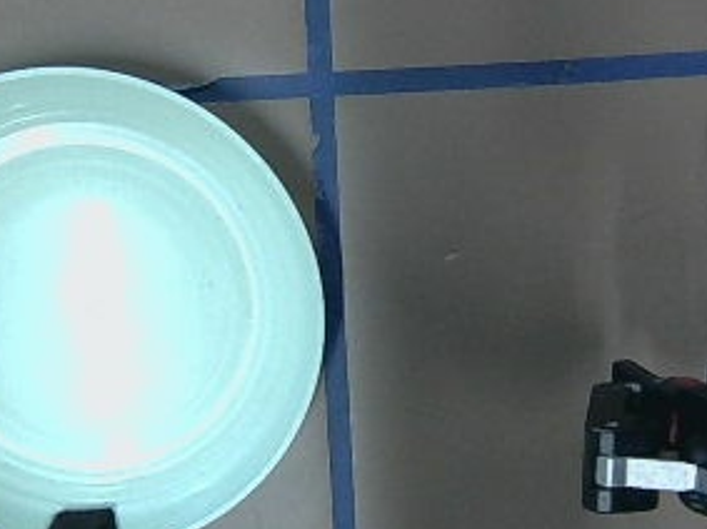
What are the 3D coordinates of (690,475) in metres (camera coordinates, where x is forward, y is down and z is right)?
(0.348, 0.063, 0.101)

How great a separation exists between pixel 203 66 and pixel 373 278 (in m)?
0.110

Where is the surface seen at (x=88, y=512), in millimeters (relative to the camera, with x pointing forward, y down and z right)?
(143, 30, -32)

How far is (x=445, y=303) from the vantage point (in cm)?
48.7

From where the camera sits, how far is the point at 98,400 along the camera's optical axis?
1.603 ft

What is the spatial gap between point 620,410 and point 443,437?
0.114 m

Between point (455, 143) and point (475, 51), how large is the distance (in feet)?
0.124

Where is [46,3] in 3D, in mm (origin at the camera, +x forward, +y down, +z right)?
(462, -103, -121)

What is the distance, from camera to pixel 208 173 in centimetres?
46.5

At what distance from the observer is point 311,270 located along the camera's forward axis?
46.5cm

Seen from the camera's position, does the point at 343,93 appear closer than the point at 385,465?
Yes

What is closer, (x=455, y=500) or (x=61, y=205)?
(x=61, y=205)

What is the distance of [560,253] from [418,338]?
0.069 metres

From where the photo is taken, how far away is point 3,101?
454mm

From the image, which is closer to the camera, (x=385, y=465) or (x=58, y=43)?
(x=58, y=43)

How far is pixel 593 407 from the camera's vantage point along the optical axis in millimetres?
416

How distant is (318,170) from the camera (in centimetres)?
47.6

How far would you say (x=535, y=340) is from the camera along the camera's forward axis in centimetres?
49.1

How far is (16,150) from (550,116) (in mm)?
214

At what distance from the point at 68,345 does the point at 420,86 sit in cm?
17.9

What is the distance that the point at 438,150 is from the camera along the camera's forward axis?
47.4cm
